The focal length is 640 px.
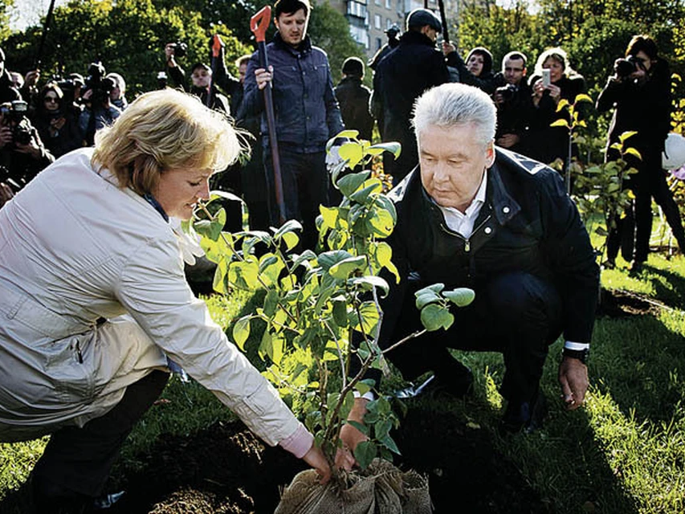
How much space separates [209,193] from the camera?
6.14 feet

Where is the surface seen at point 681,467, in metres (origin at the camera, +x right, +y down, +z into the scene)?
(1.25, 0.78, 2.38)

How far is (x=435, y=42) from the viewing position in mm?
5057

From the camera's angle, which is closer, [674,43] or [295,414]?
[295,414]

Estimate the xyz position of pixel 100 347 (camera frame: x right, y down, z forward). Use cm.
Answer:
(-74, 28, 194)

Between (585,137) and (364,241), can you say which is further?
(585,137)

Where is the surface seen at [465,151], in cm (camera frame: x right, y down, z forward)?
(42, -36, 218)

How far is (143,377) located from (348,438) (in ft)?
2.32

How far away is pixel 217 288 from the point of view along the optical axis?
1.75 m

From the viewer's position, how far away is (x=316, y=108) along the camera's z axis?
4845 millimetres

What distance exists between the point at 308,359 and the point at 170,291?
4.44 feet

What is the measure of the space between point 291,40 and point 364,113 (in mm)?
2488

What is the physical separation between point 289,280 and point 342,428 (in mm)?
543

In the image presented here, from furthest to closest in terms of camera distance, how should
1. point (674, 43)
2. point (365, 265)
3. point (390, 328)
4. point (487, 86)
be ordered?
point (674, 43)
point (487, 86)
point (390, 328)
point (365, 265)

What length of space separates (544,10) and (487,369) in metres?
26.0

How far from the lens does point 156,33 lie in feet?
52.9

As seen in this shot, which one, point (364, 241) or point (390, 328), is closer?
point (364, 241)

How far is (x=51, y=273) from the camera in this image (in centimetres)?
176

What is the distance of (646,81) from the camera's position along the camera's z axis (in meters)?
5.51

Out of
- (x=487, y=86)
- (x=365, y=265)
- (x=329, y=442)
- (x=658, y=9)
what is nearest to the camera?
(x=365, y=265)

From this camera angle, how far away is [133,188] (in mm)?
1807

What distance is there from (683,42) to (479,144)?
13961mm

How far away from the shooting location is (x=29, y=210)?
70.5 inches
